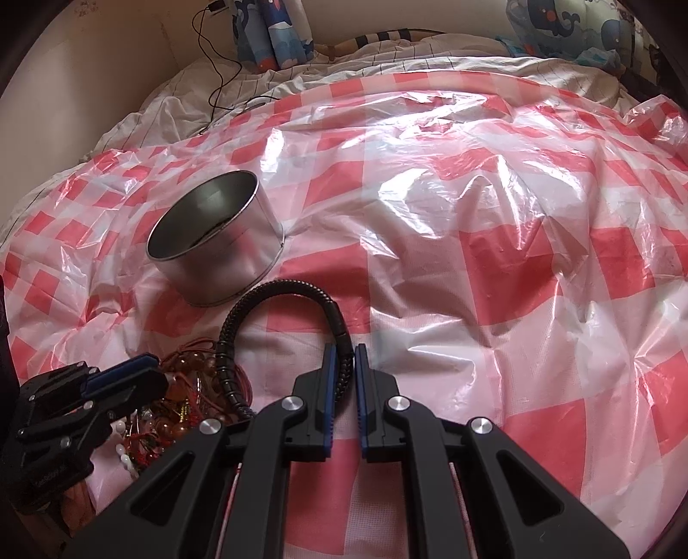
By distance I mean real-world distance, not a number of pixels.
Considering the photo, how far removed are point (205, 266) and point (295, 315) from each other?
0.063m

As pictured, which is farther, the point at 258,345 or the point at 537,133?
the point at 537,133

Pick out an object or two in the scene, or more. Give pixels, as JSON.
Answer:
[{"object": "black braided bracelet", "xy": [275, 293]}]

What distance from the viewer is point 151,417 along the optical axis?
107 millimetres

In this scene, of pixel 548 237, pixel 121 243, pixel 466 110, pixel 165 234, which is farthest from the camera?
pixel 466 110

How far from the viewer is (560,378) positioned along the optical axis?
8.5 cm

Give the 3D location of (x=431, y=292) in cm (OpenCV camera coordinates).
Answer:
(4.4, 0.2, 13.1)

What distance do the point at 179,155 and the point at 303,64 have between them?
0.502 metres

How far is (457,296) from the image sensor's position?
0.126 metres

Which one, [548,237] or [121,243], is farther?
[121,243]

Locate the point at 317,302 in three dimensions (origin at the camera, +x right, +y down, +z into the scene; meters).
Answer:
(-0.015, 0.008, 0.143)

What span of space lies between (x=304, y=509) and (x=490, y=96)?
1.672ft

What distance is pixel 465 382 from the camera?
0.338 feet

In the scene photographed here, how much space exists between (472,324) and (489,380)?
0.030 meters

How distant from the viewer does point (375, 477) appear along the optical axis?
83 mm

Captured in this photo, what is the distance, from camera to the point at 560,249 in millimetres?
114

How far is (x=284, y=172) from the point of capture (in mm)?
253

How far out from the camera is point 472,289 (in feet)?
0.411
